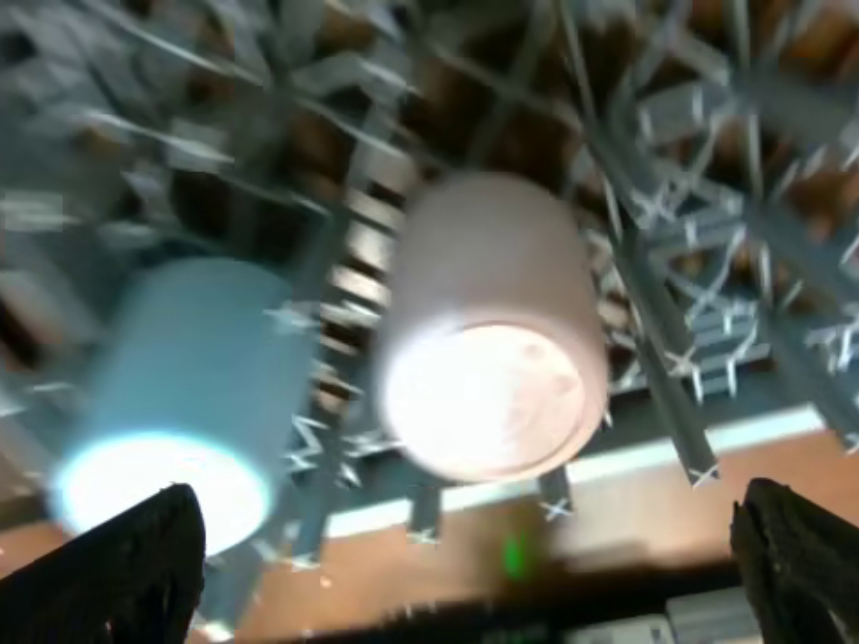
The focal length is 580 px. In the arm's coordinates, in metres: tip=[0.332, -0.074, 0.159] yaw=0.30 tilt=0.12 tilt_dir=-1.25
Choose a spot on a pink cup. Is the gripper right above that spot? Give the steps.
Pink cup: at (482, 340)
Where the gripper would land: (458, 359)
Offset right in the picture ≈ 0.006 m
Offset up in the picture ≈ 0.006 m
Picture right, in the arm's axes = (cos(yaw), sin(yaw)) = (cos(0.30), sin(0.30)) = (0.955, 0.296)
Picture up, in the arm's axes = (-sin(yaw), cos(yaw)) = (-0.296, 0.955)
Move = offset right × picture right + offset up × picture up = 0.006 × (0.955, 0.296) + 0.006 × (-0.296, 0.955) = (0.004, 0.008) m
Goal = tip + move = (0.332, -0.074) + (0.004, 0.008) = (0.336, -0.066) m
Distance to move = √(0.004² + 0.008²) = 0.009 m
Lined up (within 0.02 m)? 0.009 < 0.02, so yes
